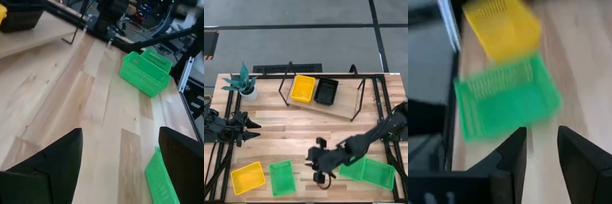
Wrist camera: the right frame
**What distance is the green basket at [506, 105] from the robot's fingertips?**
9.6 in

